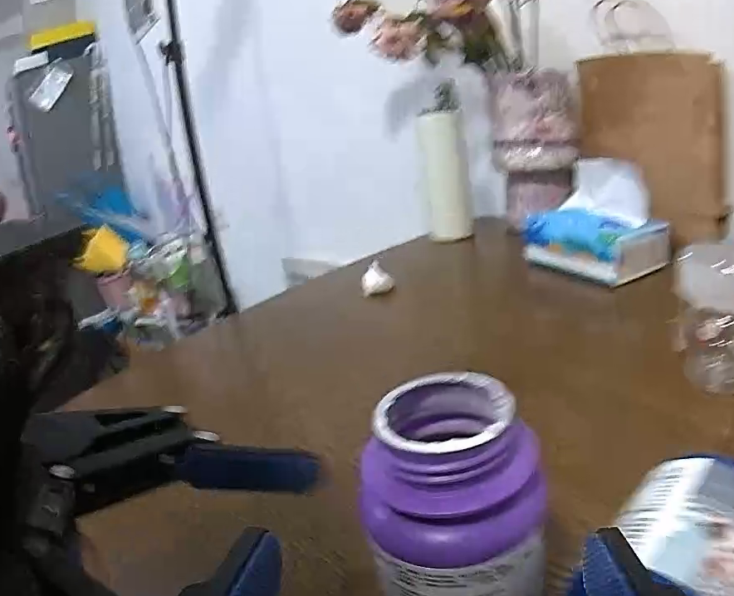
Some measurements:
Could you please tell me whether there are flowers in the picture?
Yes, there are.
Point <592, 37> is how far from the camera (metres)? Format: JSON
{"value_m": 0.61}
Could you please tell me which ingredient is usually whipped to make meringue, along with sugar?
Egg whites
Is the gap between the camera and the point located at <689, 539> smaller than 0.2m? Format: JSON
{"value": true}
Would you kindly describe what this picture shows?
A robot gripper is near an open purple bottle on a brown table, with a garlic bulb, a tissue box, a paper bag and a vase of flowers further back.
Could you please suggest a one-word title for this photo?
Tabletop
